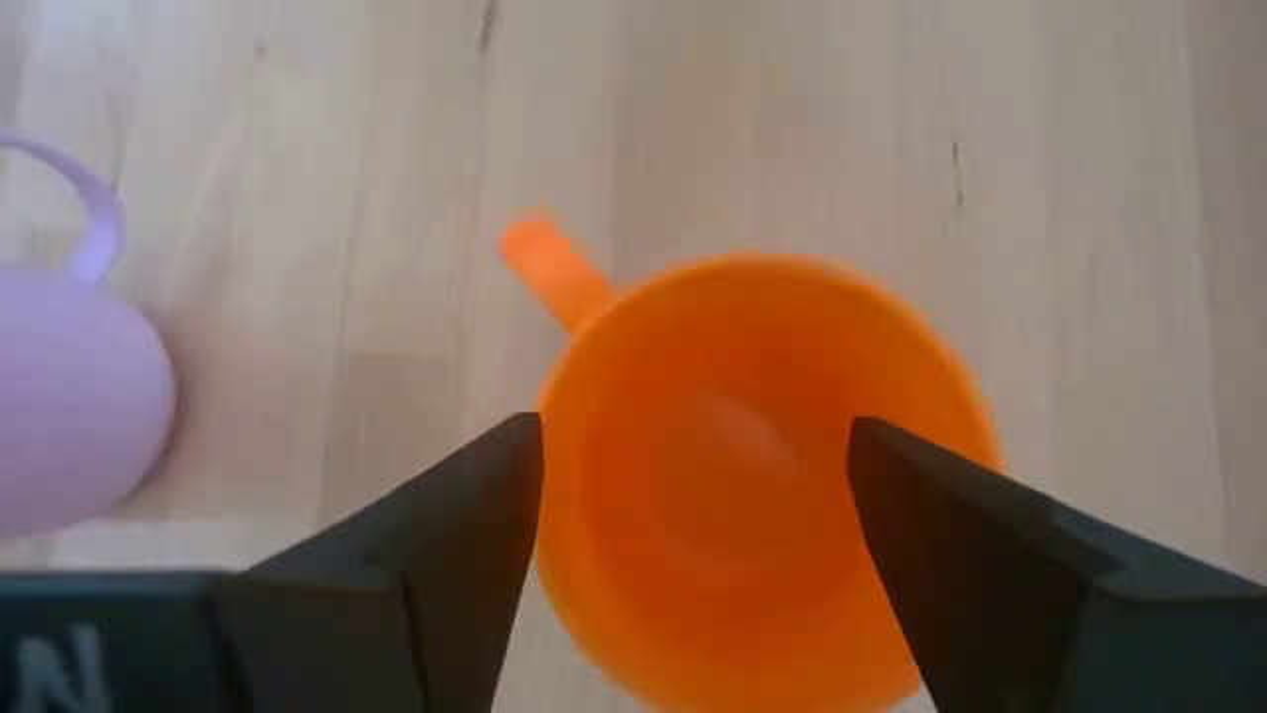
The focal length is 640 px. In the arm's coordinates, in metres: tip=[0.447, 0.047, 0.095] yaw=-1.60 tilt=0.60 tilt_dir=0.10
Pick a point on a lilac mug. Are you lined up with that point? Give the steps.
Lilac mug: at (86, 365)
Going straight down, the gripper lands at: (695, 483)
Offset right in the picture ≈ -0.166 m
Offset up in the picture ≈ 0.031 m
Picture right, in the arm's axes = (cos(yaw), sin(yaw)) = (cos(-1.60), sin(-1.60)) = (-0.029, -1.000)
Picture up, in the arm's axes = (-sin(yaw), cos(yaw)) = (1.000, -0.029)
Move = offset right × picture right + offset up × picture up = -0.166 × (-0.029, -1.000) + 0.031 × (1.000, -0.029) = (0.036, 0.165) m
Target = tip + move = (0.447, 0.047) + (0.036, 0.165) = (0.483, 0.212) m
Length of the move = √(0.036² + 0.165²) = 0.169 m
Lined up (within 0.02 m)? 0.169 ≥ 0.02, so no
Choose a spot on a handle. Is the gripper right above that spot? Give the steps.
Handle: at (90, 264)
Going straight down, the gripper lands at: (695, 483)
Offset right in the picture ≈ -0.186 m
Offset up in the picture ≈ 0.067 m
Picture right, in the arm's axes = (cos(yaw), sin(yaw)) = (cos(-1.60), sin(-1.60)) = (-0.029, -1.000)
Picture up, in the arm's axes = (-sin(yaw), cos(yaw)) = (1.000, -0.029)
Move = offset right × picture right + offset up × picture up = -0.186 × (-0.029, -1.000) + 0.067 × (1.000, -0.029) = (0.072, 0.184) m
Target = tip + move = (0.447, 0.047) + (0.072, 0.184) = (0.519, 0.231) m
Length of the move = √(0.072² + 0.184²) = 0.198 m
Lined up (within 0.02 m)? 0.198 ≥ 0.02, so no
